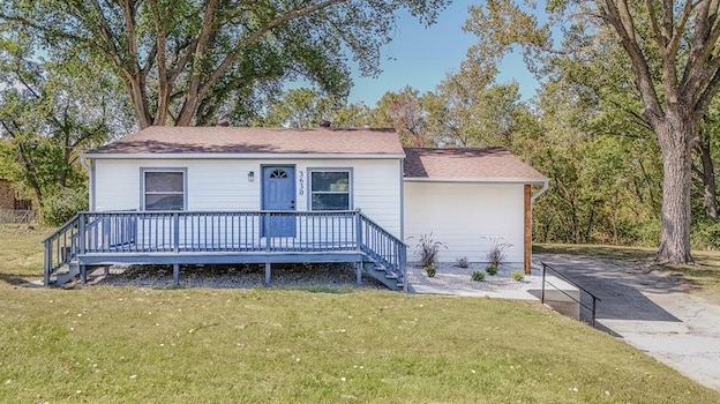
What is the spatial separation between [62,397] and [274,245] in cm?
552

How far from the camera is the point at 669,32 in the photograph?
44.0 ft

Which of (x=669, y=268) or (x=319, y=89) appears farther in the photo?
(x=319, y=89)

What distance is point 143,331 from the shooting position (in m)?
5.76

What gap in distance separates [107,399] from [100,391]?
0.22 m

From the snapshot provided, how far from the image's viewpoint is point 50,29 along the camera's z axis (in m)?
15.7

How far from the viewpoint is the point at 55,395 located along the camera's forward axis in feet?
13.2

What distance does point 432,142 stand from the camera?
30494 mm

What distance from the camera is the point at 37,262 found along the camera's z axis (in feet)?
38.2

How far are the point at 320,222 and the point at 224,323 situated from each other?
369cm

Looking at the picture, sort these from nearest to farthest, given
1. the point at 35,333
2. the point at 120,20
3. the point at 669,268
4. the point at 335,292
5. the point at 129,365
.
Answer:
the point at 129,365 → the point at 35,333 → the point at 335,292 → the point at 669,268 → the point at 120,20

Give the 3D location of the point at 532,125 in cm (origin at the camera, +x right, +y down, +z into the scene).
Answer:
(1037, -462, 2658)

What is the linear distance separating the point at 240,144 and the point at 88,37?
10106mm

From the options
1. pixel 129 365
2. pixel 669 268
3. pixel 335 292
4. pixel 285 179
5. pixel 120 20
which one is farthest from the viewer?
pixel 120 20

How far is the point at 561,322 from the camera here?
22.8ft

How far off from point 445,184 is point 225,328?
315 inches

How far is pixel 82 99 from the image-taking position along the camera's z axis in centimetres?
2603

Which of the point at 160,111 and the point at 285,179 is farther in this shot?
the point at 160,111

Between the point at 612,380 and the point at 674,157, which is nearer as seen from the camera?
the point at 612,380

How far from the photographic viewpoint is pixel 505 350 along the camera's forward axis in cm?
543

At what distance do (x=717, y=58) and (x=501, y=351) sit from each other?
1339 cm

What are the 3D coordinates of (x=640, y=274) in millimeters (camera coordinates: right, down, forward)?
(8037, 2063, 12683)

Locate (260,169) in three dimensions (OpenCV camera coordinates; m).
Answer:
(-2.42, -0.80, 10.66)
